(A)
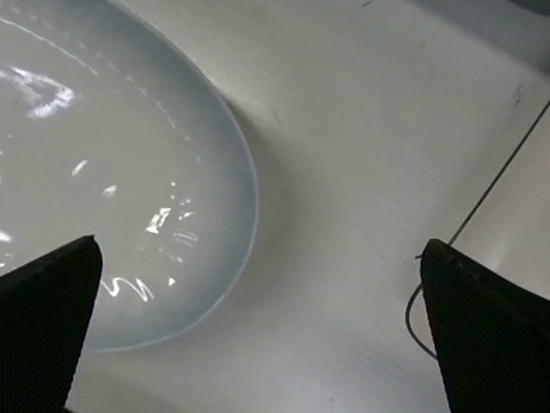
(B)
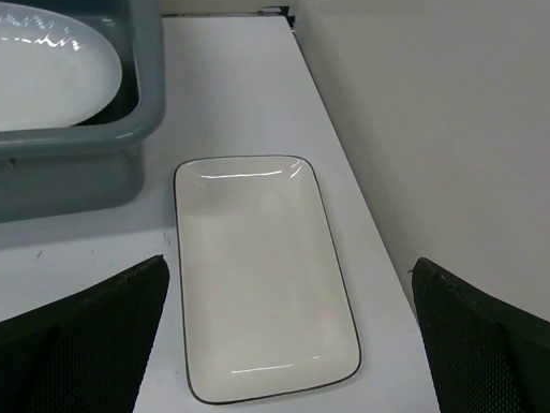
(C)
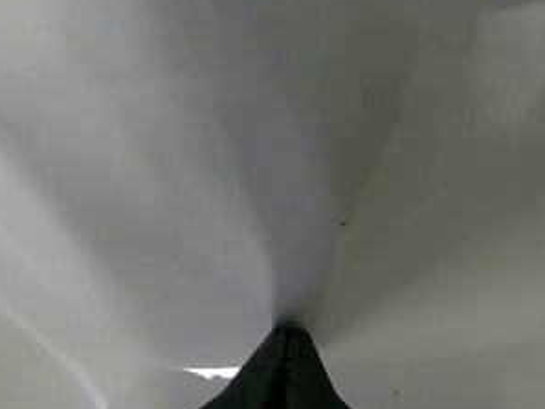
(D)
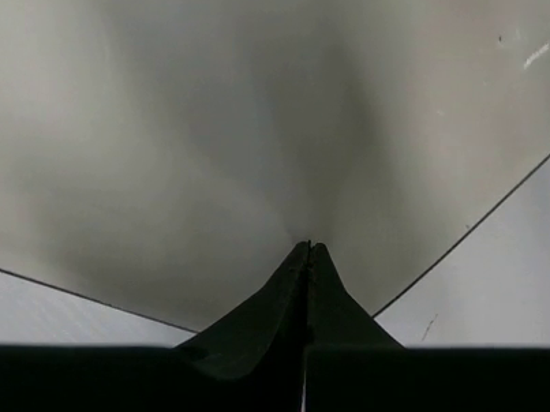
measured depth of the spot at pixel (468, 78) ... 14 centimeters
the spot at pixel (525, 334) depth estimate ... 22 centimeters
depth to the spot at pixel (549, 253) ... 19 centimeters
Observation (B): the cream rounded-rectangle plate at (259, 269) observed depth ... 43 centimeters
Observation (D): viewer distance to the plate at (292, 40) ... 13 centimeters
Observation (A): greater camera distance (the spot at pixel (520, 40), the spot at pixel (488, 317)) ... the spot at pixel (520, 40)
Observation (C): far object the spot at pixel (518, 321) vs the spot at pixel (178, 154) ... the spot at pixel (518, 321)
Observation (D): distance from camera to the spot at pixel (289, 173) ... 16 centimeters
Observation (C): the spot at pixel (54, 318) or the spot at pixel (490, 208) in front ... the spot at pixel (490, 208)
